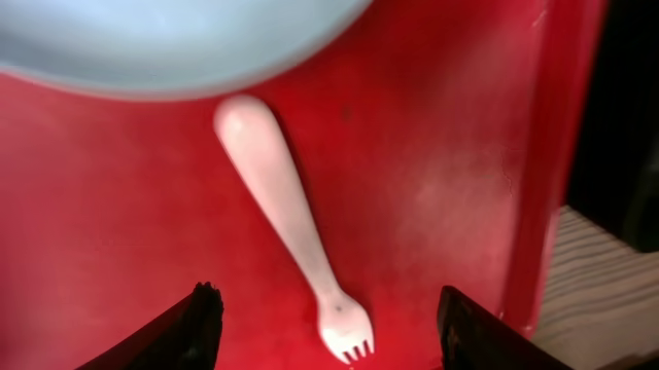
1. The white fork at (283, 206): lateral and vertical shift needed to align the TCP, in centimetres?
left: 2; up: 0
2. Going 4 cm along the direction the fingers point: short of the white fork at (283, 206) still?
yes
